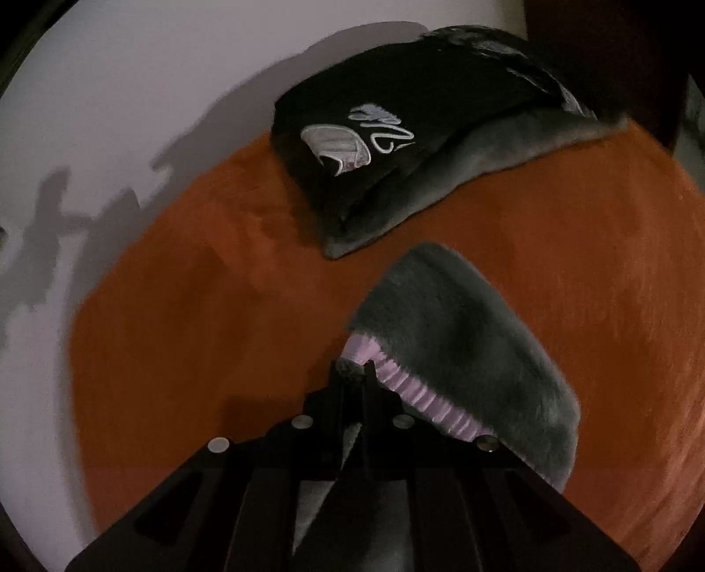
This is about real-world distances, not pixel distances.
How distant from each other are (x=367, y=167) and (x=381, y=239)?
7.3cm

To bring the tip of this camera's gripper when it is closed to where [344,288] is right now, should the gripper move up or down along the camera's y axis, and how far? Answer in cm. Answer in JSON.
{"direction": "up", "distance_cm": 4.3}

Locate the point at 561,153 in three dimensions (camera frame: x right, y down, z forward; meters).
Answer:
(0.255, -0.174, 0.220)

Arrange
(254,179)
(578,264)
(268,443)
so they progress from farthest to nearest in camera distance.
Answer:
(254,179), (578,264), (268,443)

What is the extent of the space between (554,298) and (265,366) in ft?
0.888

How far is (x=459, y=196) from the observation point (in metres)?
0.246

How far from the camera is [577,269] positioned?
179mm

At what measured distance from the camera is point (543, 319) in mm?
180

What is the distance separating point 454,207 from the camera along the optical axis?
0.799 feet

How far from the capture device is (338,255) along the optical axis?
10.21 inches

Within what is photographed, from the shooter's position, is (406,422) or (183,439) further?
(183,439)

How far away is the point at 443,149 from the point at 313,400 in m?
0.222

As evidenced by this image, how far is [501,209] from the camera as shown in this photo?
22.6cm

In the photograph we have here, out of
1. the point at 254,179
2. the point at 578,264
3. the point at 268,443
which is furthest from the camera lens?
the point at 254,179

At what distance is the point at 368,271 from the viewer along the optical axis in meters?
0.249

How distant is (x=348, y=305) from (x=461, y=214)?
0.140 meters

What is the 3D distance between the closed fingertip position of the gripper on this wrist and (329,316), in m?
0.120

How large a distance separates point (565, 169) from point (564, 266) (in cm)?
13.5

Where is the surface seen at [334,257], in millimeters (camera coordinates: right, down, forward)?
(-17, -38, 262)

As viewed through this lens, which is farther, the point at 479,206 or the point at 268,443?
the point at 479,206

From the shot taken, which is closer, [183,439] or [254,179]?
[183,439]

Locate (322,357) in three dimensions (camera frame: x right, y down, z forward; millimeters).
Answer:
(-26, 54, 232)

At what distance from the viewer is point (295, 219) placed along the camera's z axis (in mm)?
307

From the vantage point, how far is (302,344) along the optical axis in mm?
244

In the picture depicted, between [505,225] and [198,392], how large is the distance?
36.8 cm

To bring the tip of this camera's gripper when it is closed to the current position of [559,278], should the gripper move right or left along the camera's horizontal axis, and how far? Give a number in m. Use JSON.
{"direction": "right", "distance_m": 0.179}

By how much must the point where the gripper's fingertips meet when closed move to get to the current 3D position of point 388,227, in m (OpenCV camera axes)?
(0.033, -0.100, 0.113)
